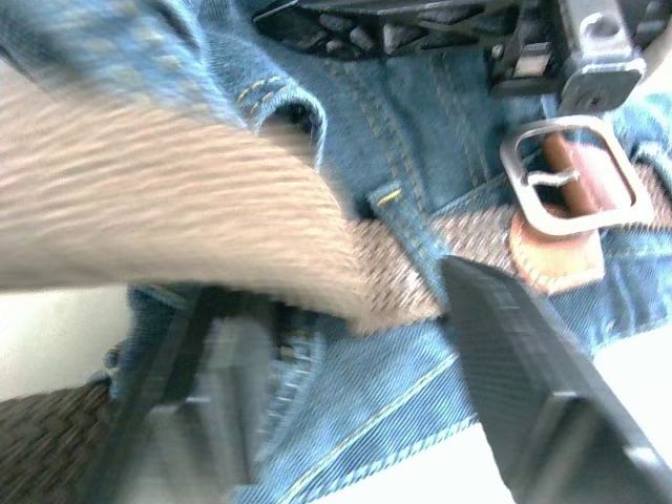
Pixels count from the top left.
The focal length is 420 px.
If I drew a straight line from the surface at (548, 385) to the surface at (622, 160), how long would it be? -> 13.1cm
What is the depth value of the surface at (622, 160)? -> 15.3cm
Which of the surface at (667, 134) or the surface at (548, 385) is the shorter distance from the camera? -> the surface at (548, 385)
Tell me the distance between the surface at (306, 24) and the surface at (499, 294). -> 9.6cm
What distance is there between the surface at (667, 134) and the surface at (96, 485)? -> 20.8cm
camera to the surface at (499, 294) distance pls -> 7.6cm
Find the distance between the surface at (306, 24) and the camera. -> 12.2cm
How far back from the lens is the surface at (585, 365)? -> 6.3cm
